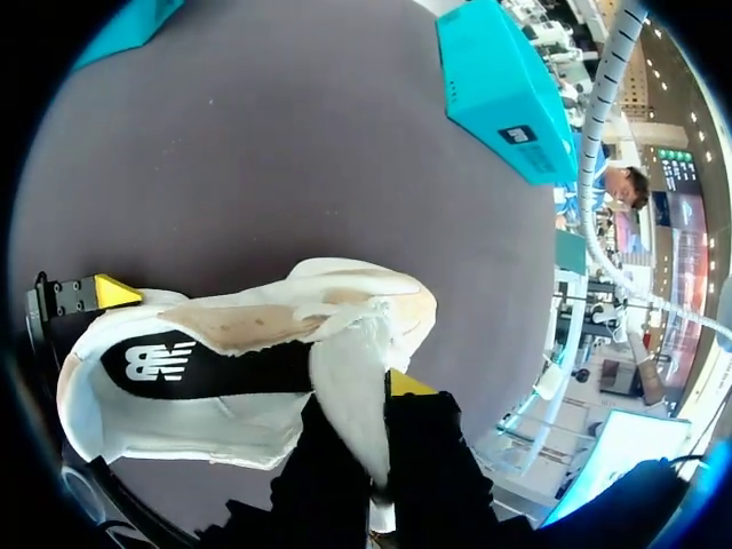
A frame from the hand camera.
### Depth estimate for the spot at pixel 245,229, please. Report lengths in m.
0.159

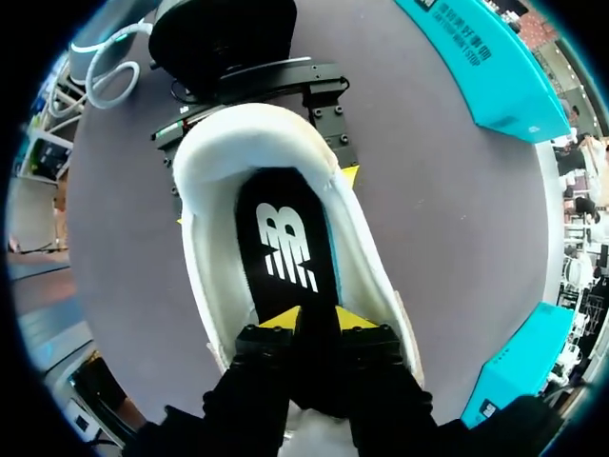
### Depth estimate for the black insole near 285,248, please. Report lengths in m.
0.116

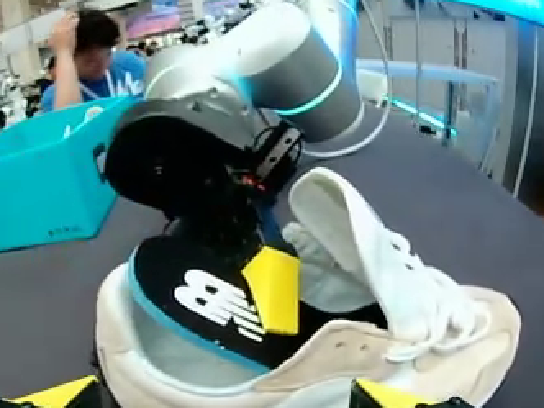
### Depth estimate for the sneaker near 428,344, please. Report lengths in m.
0.149

